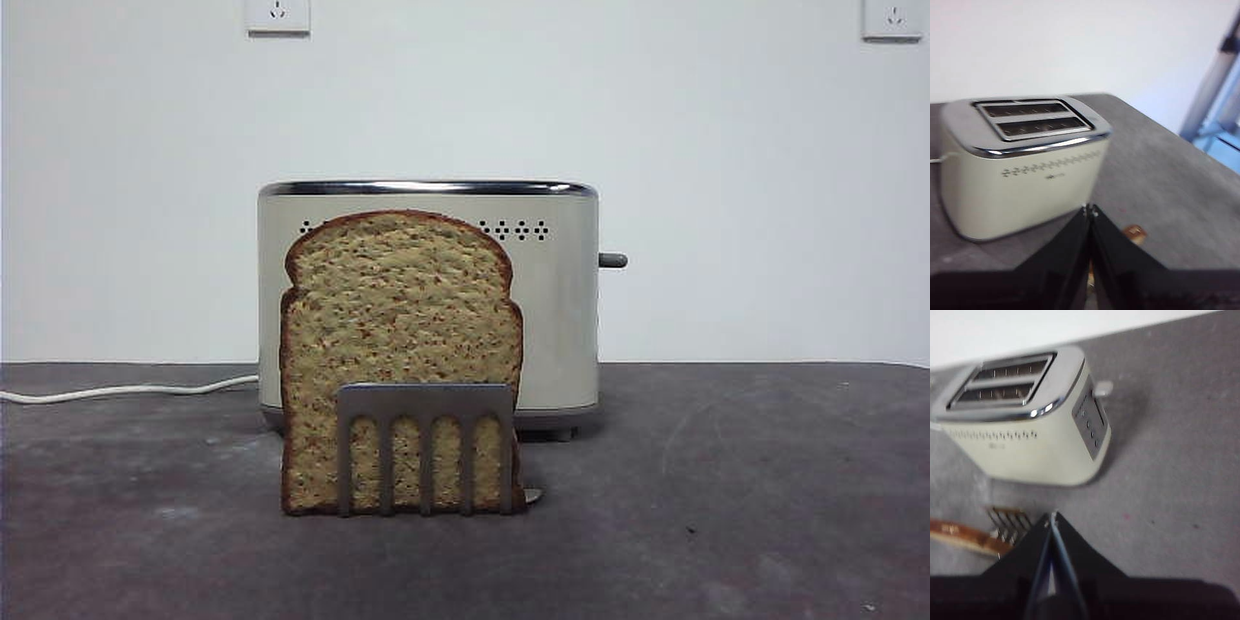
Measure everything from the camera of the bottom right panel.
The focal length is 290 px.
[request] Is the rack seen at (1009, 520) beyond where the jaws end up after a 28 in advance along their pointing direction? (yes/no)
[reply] no
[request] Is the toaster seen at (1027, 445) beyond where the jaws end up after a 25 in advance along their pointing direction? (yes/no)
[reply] no
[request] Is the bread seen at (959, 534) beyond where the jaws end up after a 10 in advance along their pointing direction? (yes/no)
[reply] no
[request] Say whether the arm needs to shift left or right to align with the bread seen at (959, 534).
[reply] left
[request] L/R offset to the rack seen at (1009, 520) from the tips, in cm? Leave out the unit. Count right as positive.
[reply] -6.9
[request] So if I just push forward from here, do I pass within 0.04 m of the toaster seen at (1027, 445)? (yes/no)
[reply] no
